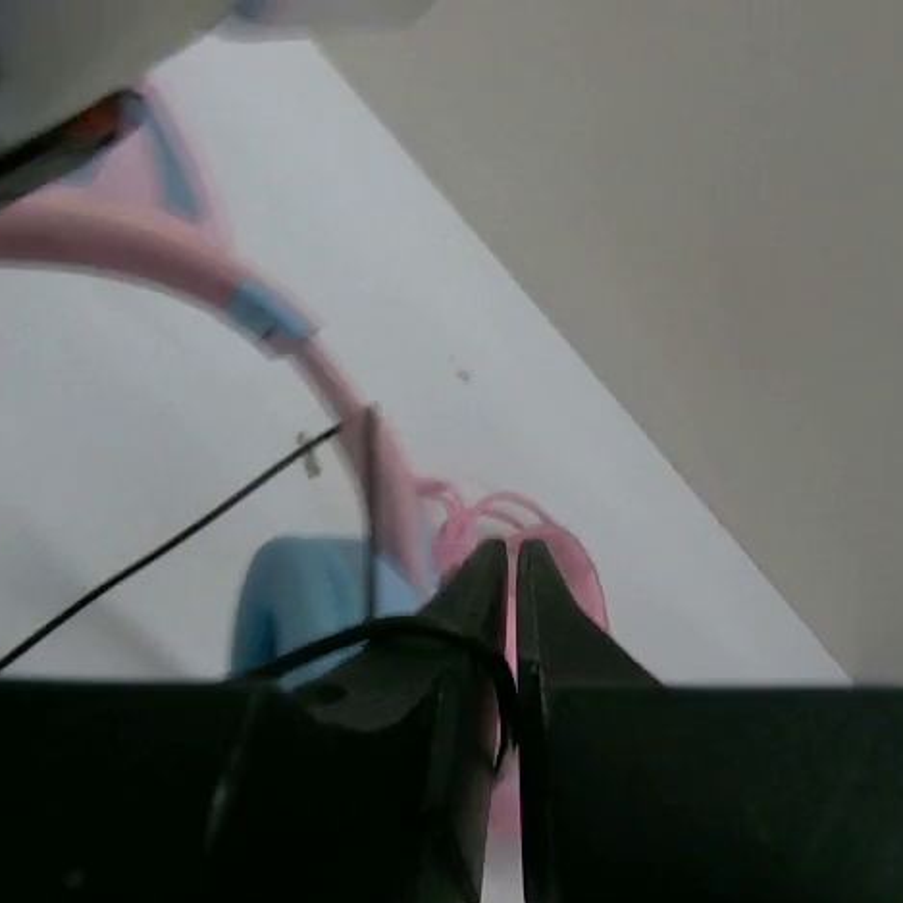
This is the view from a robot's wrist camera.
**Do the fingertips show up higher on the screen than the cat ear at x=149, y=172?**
no

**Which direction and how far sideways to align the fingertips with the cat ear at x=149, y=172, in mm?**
97 mm left

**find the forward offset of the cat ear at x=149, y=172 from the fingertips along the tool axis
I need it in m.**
0.100 m

